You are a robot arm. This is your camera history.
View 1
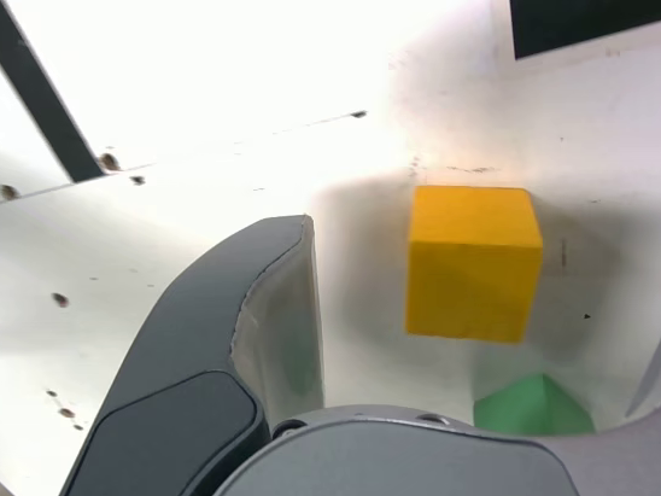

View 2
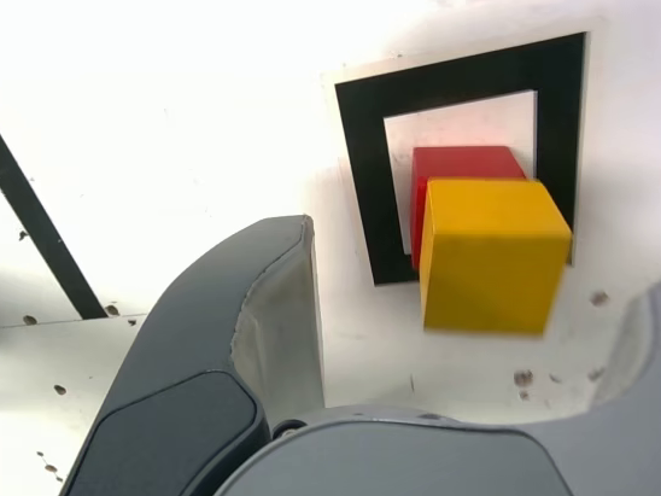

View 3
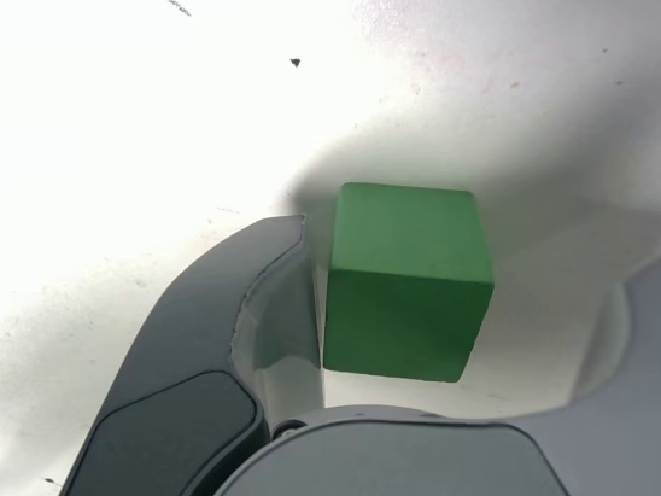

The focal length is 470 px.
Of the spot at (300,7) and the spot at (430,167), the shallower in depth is the spot at (300,7).
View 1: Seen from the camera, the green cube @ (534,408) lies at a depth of 21.1 cm.
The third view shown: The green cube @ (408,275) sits 10.9 cm from the camera.
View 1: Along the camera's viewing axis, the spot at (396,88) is 16.4 cm out.
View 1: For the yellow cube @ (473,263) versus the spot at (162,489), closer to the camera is the spot at (162,489).
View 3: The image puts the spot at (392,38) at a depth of 11.7 cm.
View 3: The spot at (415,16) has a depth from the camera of 11.4 cm.
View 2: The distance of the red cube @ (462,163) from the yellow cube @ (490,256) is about 5.8 cm.
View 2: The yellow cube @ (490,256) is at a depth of 14.9 cm.
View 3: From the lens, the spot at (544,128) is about 12.8 cm away.
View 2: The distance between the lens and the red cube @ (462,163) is 19.4 cm.
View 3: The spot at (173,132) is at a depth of 13.7 cm.
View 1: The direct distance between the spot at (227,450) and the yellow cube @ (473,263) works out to 10.3 cm.
